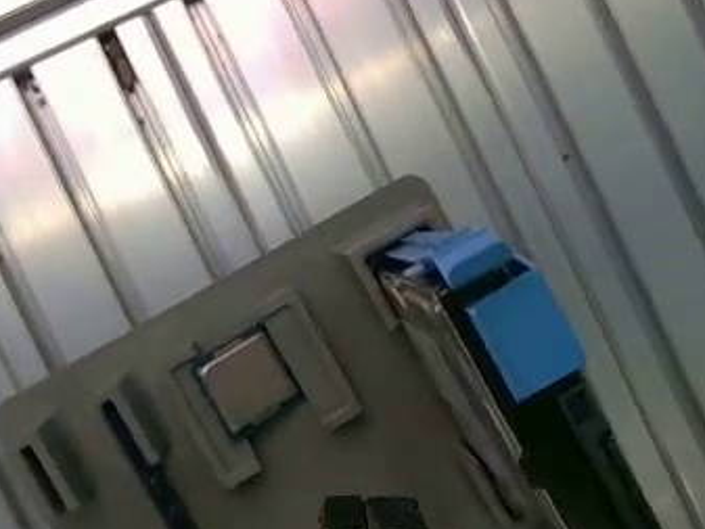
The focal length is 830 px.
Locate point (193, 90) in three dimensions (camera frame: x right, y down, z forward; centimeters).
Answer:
(-6.8, -7.4, 35.0)

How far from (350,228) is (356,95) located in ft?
0.192

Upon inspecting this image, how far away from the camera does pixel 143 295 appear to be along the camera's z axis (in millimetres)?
351

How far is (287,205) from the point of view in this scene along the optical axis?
1.167 feet

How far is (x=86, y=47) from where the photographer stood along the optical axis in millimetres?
345

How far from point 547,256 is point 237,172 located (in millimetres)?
139

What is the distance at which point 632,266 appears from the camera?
1.216 ft

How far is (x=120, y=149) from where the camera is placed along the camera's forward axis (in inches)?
13.72

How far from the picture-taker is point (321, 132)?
1.164ft

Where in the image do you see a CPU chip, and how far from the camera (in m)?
[245, 381], 0.339 m

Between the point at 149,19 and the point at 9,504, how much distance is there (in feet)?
0.708

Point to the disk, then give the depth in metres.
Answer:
[486,333], 0.200 metres

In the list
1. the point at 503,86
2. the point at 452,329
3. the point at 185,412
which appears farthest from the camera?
the point at 503,86

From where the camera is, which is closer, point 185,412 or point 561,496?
point 561,496

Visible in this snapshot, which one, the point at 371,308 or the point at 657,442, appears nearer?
the point at 371,308

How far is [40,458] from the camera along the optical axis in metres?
0.320

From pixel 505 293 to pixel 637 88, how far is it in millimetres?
206

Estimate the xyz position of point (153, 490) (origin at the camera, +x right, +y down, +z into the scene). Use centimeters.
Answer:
(-7.8, 8.8, 32.6)

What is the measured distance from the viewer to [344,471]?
35.2cm
